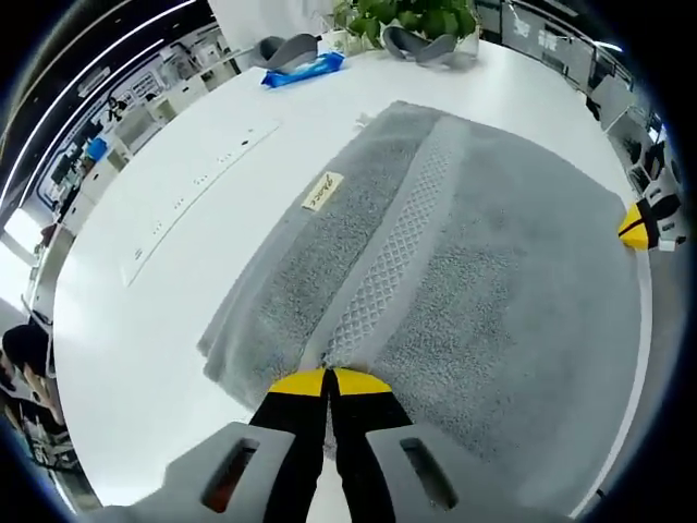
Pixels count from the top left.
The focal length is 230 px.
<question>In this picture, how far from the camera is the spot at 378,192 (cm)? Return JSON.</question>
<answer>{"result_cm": 17.0}</answer>
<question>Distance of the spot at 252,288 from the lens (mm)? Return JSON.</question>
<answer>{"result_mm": 152}</answer>
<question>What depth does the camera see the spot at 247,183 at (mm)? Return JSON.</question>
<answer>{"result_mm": 214}</answer>
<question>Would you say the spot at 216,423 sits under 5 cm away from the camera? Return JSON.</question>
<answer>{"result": false}</answer>
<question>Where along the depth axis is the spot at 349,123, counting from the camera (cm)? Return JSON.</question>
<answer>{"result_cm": 23.3}</answer>
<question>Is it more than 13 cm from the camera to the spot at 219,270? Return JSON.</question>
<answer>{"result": true}</answer>
